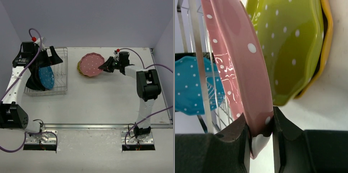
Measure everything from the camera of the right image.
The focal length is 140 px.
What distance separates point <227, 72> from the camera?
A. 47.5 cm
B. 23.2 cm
B
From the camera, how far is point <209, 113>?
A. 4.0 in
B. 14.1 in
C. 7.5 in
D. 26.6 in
B
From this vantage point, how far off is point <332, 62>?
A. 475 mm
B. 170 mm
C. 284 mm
B
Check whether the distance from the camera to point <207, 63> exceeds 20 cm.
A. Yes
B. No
A
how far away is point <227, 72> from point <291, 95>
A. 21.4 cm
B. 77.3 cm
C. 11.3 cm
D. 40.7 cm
C
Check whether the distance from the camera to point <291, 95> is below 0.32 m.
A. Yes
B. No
A
